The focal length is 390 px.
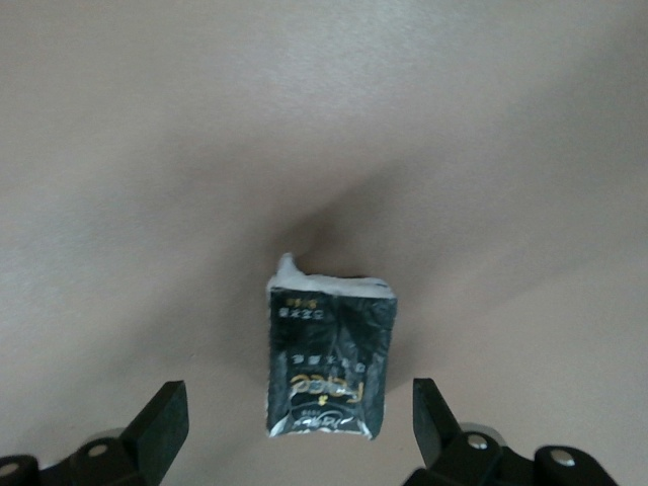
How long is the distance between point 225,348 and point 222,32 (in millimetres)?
142

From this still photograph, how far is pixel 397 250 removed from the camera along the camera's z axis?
183mm

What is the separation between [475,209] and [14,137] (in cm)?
20.0

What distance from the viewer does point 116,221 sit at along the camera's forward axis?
0.569ft

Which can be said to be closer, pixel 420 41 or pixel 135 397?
pixel 420 41

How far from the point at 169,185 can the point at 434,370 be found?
0.520 feet

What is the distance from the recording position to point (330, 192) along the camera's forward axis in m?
0.174

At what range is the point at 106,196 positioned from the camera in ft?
0.557

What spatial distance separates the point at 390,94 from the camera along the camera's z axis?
0.162 metres

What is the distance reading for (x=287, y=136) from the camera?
0.165 meters

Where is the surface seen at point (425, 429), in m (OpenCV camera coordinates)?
(0.033, 0.061, 0.129)

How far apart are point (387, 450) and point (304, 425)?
6.7cm

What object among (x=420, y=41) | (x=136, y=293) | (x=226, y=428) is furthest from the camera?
(x=226, y=428)

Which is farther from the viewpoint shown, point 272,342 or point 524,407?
point 524,407

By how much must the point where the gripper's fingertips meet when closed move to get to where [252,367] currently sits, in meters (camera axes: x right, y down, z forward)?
(-0.027, 0.003, 0.036)

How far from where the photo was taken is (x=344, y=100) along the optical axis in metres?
0.162

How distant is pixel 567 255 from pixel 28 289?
0.256 meters

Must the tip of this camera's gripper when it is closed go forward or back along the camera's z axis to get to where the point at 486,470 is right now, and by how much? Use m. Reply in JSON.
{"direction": "back", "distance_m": 0.071}

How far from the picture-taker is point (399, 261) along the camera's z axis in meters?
0.185

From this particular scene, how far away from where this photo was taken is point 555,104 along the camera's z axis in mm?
165

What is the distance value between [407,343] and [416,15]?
0.148m

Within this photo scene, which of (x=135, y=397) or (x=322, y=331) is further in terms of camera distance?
(x=135, y=397)

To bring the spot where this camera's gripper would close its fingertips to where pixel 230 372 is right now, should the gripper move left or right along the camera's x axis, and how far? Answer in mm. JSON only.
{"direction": "left", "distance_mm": 38}

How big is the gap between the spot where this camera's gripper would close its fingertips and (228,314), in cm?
5.2

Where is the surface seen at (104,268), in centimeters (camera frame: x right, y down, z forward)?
(-10.2, 1.1, 18.0)

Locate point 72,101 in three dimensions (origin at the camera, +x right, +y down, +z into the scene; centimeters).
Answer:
(-10.3, -5.8, 15.8)

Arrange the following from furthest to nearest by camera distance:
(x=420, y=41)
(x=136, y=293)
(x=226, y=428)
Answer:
1. (x=226, y=428)
2. (x=136, y=293)
3. (x=420, y=41)
